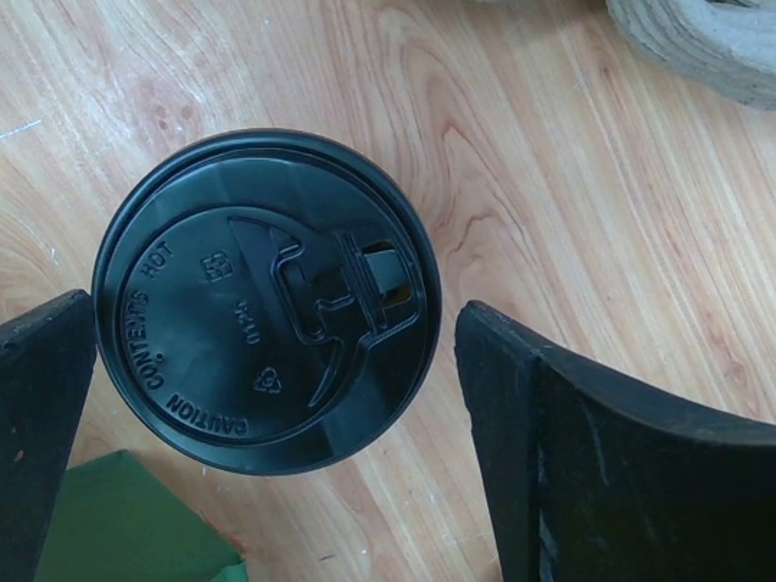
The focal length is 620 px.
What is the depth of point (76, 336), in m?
0.14
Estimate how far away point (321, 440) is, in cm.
13.6
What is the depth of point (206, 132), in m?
0.26
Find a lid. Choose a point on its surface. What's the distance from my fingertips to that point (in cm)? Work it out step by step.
Where the fingertips would meet: at (273, 308), depth ≈ 14.9 cm
Lid: at (268, 279), depth ≈ 12.9 cm
Ahead = object depth − fingertip depth = 12.9 − 14.9 = -2.0 cm
Right of the fingertips ≈ 0.0 cm
Down from the fingertips ≈ -0.8 cm
Total distance = √(ahead² + right² + down²) = √((-2.0)² + 0.0² + (-0.8)²) = 2.2 cm
